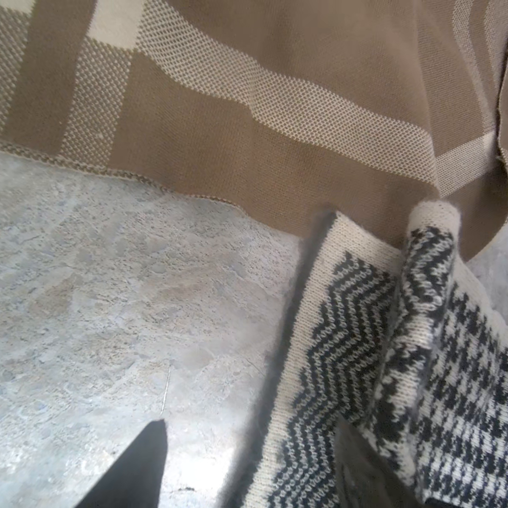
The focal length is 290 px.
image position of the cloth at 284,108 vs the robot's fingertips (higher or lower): Higher.
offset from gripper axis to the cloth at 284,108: Right by 0.02 m; up by 0.09 m.
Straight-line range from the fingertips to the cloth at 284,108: 0.16 m.
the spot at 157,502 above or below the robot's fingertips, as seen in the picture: Below.
